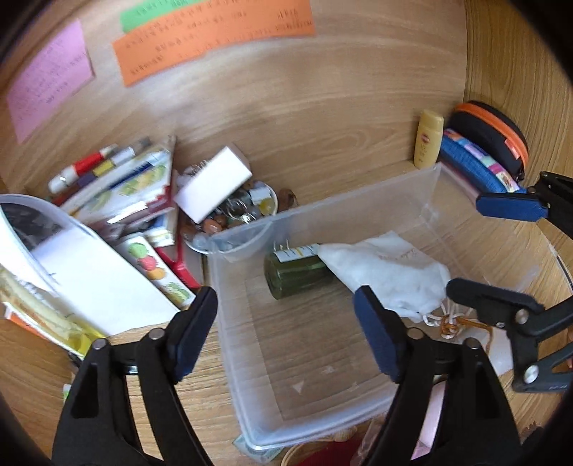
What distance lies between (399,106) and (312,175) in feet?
0.583

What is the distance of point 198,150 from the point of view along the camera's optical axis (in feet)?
0.739

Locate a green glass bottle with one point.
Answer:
[294, 276]

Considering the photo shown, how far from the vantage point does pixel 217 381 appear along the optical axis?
16.0 centimetres

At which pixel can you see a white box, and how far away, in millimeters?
(214, 186), 186 millimeters

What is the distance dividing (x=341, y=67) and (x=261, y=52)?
9.9 centimetres

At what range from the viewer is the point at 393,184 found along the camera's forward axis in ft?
0.629

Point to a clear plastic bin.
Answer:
(229, 322)

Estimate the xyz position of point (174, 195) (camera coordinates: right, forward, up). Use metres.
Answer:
(-0.102, 0.183, 0.034)

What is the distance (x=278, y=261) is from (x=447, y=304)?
137 mm

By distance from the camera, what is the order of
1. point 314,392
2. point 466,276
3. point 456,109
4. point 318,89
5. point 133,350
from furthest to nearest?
1. point 456,109
2. point 318,89
3. point 466,276
4. point 314,392
5. point 133,350

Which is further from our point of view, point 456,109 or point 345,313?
point 456,109

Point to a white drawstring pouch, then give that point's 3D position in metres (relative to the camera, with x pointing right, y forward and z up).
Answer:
(387, 272), at (0.068, 0.136, -0.027)

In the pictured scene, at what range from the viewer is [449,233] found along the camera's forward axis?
0.225 metres

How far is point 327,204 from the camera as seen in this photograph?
0.185 metres

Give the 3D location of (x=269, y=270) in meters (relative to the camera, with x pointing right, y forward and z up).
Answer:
(-0.014, 0.182, -0.032)

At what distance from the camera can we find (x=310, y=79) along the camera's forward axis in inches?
8.18

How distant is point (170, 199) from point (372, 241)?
18.4 cm

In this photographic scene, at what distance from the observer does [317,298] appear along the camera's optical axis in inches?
8.11

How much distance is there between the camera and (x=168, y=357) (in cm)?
6.3

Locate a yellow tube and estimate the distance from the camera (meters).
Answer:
(428, 140), 0.267 meters

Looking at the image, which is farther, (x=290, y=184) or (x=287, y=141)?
(x=290, y=184)
